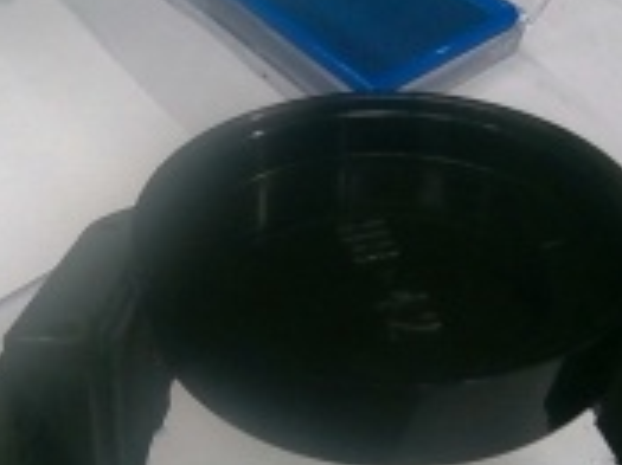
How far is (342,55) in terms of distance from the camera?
9.93 inches

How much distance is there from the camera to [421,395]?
0.209 ft

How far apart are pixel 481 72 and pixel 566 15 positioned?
6.3 centimetres

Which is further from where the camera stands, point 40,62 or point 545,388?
point 40,62

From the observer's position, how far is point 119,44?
263 mm

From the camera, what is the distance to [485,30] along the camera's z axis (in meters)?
0.28

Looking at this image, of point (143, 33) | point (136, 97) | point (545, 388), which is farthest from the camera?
point (143, 33)

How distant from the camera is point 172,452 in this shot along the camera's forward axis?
6.78 inches

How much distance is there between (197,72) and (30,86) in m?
0.05

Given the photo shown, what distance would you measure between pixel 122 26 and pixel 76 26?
0.051 feet

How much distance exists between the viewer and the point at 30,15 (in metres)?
0.27

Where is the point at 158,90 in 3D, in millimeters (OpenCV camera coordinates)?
(-49, -46, 250)

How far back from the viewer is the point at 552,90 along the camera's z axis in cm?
28.2

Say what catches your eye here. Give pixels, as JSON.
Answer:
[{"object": "round black cap", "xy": [392, 296]}]

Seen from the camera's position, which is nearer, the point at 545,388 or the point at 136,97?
the point at 545,388

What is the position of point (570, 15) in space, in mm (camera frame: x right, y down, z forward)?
(107, -89, 318)

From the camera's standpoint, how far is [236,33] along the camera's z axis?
27.2cm
